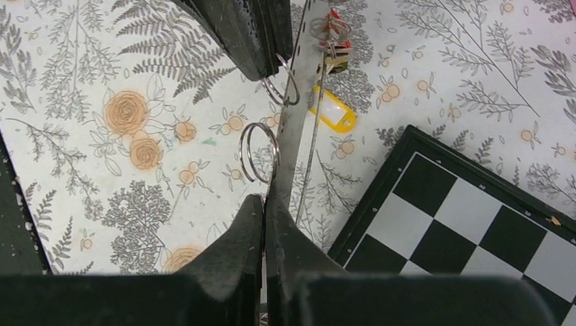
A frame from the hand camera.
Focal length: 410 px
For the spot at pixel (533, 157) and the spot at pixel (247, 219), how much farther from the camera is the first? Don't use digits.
Two hundred eight millimetres.

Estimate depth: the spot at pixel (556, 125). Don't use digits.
Three hundred twenty-five millimetres.

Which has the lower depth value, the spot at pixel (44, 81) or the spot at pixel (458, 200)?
The spot at pixel (458, 200).

